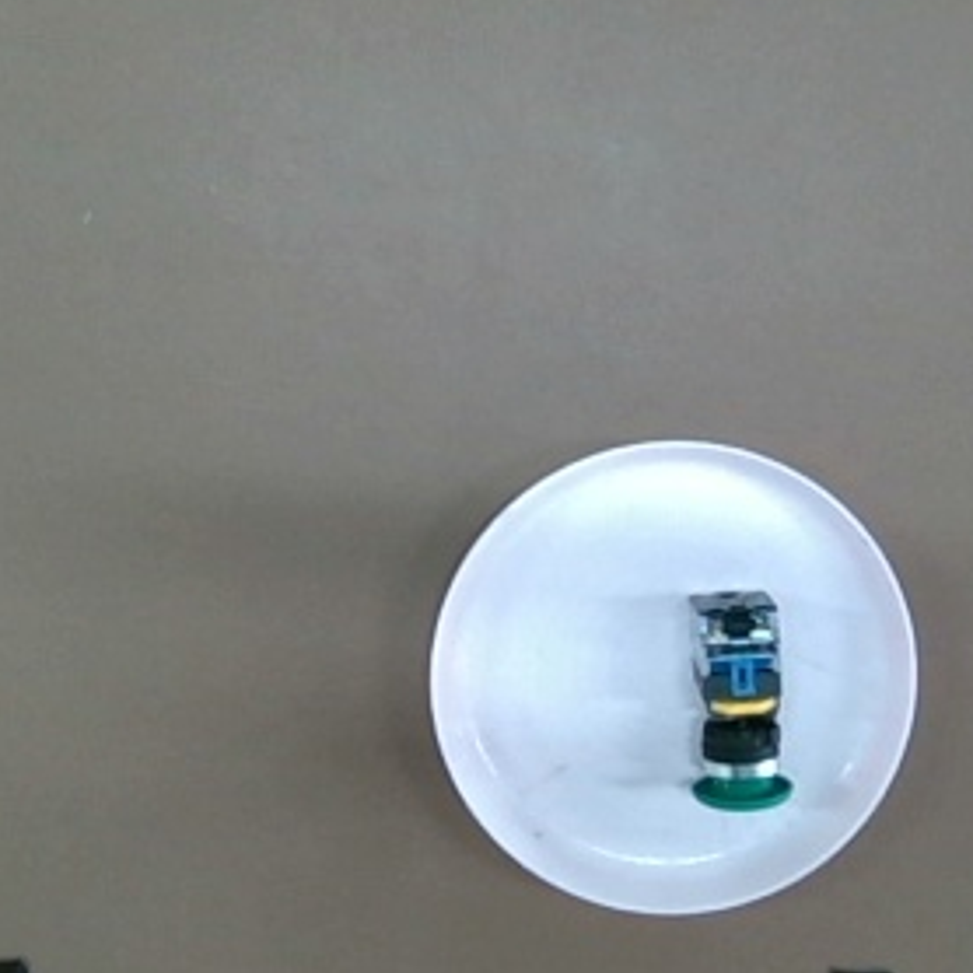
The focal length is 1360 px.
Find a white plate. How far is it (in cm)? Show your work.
Location: (565, 694)
Endpoints: (432, 677), (915, 677)
Span in pixels = 915 - 432 = 483 px
True span ≈ 18.6 cm
Depth = focal length * true span / span in pixels = 1360 * 18.6 / 483 = 52.4 cm
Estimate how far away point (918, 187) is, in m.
0.51
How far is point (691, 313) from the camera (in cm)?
51.8
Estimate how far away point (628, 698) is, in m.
0.53
